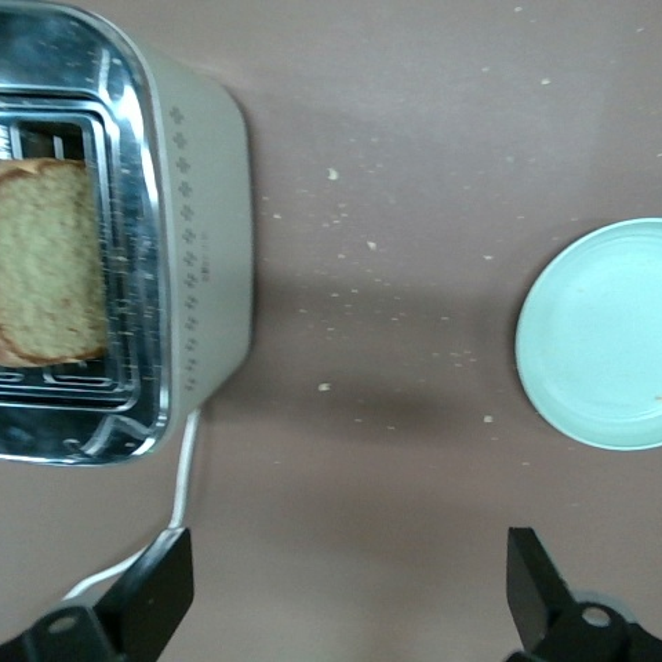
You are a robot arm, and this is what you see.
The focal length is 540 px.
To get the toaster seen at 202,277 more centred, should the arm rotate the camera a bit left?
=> yes
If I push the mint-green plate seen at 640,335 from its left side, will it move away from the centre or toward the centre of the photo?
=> away from the centre
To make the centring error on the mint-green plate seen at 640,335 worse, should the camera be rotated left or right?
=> left
